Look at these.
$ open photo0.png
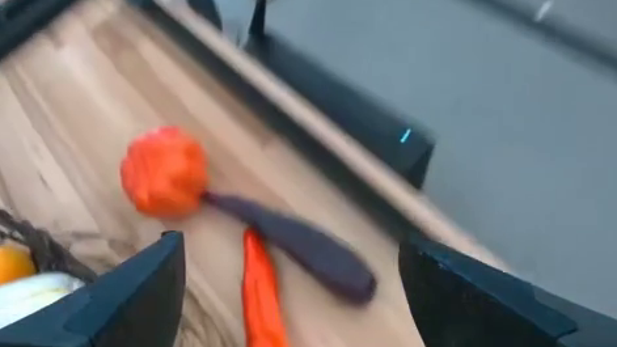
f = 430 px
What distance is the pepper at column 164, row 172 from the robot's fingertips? The fingertips are 25.9 centimetres from the pepper at column 164, row 172.
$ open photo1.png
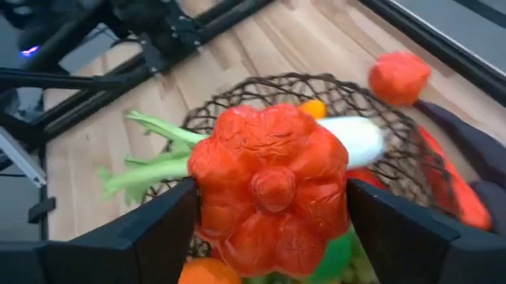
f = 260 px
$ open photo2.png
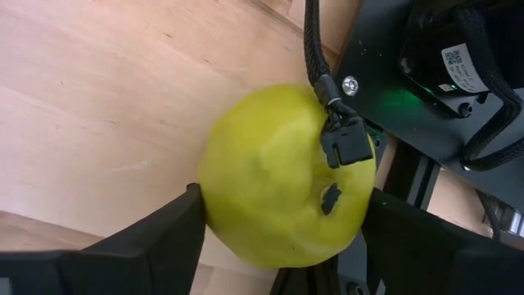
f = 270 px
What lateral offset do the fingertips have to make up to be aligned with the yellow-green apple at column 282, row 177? My estimate is 0.4 centimetres left.
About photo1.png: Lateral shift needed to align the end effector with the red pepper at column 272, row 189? My estimate is 0.3 centimetres left.
